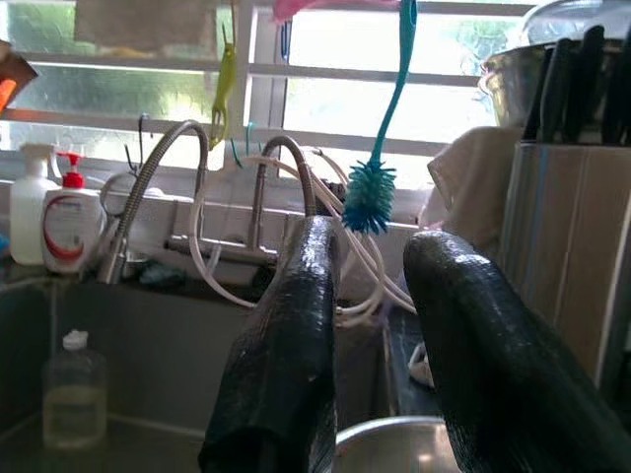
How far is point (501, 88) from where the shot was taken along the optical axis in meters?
0.475

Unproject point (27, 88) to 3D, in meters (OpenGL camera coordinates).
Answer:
(-0.532, 0.260, -0.731)

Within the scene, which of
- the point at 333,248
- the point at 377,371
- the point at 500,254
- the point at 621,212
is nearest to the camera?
the point at 333,248

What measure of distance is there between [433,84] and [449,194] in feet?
0.741

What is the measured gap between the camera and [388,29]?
0.644 m

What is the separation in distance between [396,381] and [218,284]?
1.116 feet

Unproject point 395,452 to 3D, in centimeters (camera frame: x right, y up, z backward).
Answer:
(5.1, -14.0, -24.6)

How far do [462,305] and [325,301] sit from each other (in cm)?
2.3

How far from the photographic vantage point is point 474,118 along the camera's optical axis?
2.108 ft

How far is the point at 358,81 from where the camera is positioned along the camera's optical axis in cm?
65.9

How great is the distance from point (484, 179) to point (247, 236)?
1.083 feet

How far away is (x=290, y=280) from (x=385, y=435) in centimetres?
22.1

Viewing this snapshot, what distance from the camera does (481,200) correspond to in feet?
1.425

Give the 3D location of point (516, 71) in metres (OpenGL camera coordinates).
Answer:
(0.231, 0.180, -0.451)

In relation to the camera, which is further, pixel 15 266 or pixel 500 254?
pixel 15 266

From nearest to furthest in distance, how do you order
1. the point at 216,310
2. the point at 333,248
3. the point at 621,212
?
the point at 333,248 < the point at 621,212 < the point at 216,310

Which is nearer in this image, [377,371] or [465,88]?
[377,371]

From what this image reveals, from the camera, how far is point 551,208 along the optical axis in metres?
0.335

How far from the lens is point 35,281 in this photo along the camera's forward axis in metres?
0.596

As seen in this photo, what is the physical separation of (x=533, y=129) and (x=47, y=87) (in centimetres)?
80.3

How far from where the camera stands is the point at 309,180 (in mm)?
468

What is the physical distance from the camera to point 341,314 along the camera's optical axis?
0.458m

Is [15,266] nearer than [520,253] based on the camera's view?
No
